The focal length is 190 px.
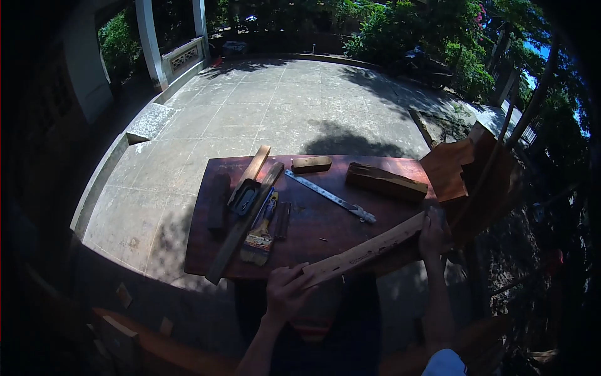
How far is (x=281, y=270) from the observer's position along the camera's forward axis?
0.406 m

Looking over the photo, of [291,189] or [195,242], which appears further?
[291,189]

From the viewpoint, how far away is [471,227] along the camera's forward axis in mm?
1334

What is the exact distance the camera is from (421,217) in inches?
19.60

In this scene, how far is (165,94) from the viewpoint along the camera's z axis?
7.446 ft

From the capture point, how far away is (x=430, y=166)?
1.235 meters

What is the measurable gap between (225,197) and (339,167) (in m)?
0.369

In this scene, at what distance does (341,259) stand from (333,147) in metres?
1.616

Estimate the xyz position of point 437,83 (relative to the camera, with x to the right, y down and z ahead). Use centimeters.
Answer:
(329.6, -279.9, 354.1)

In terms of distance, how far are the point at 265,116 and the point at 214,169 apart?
178.0 centimetres

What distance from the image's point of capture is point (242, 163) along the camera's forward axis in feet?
1.960

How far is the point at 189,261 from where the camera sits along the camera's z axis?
398 millimetres

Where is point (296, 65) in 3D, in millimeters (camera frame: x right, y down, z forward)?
(-258, -2531, 3249)

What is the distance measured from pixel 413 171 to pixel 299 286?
57.7 cm

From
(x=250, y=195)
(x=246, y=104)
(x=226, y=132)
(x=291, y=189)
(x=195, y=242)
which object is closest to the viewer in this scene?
(x=195, y=242)

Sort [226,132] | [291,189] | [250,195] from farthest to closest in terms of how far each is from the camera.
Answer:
[226,132] > [291,189] > [250,195]

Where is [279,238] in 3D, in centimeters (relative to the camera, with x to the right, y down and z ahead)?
(-7.3, 11.3, 46.2)

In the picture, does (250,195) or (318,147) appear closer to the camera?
(250,195)

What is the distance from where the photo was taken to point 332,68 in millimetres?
3326

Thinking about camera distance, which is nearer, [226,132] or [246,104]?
[226,132]

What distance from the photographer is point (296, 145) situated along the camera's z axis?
1884 millimetres

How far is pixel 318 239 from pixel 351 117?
217.4cm

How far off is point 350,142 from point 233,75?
99.46 inches
